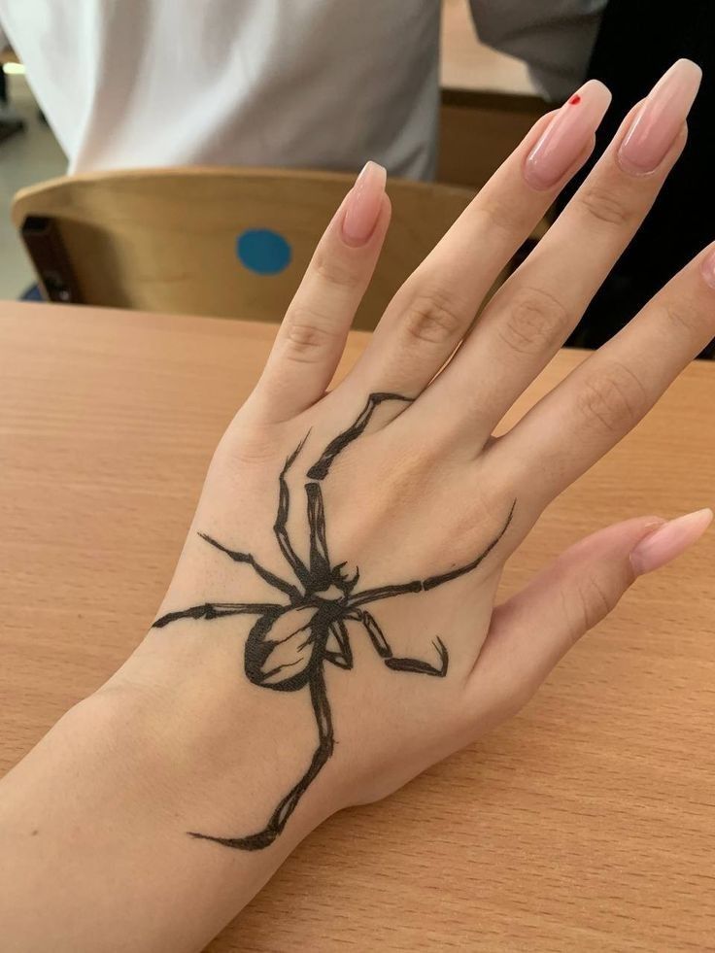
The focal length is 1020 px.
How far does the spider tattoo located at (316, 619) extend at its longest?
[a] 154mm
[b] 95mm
b

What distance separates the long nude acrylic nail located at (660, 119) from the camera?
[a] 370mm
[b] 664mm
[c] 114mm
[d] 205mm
d

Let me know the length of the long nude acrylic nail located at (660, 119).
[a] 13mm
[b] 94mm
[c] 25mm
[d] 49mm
c

